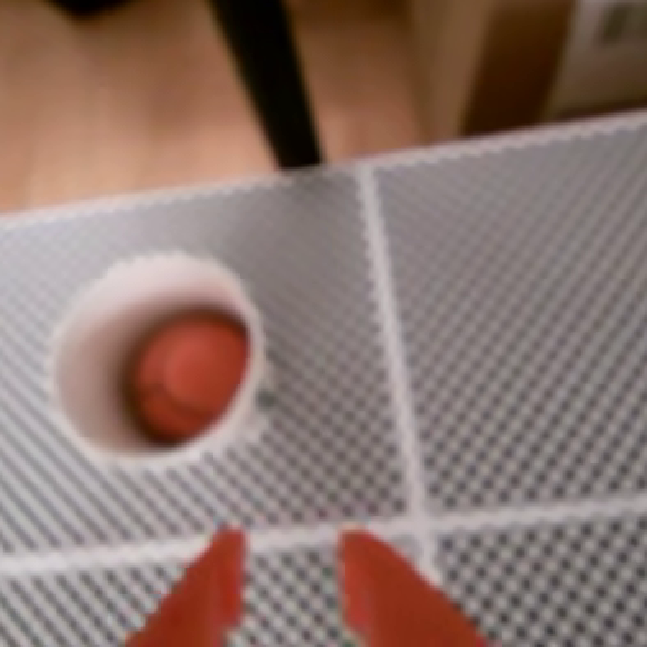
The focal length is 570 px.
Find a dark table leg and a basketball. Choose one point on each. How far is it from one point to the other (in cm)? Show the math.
Dark table leg: at (260, 41), depth ≈ 26.8 cm
Basketball: at (188, 376), depth ≈ 26.2 cm
Offset in the image plane ≈ 15.9 cm
Depth offset = 26.8 − 26.2 = 0.6 cm
Total distance = √(offset in the image plane² + depth offset²) = √(15.9² + 0.6²) = 15.9 cm
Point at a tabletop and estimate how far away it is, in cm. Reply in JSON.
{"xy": [582, 335], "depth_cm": 31.3}
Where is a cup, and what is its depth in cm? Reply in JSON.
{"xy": [89, 350], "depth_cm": 26.1}
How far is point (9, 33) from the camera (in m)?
1.037
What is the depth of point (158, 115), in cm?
94.1
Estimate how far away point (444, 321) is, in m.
0.324
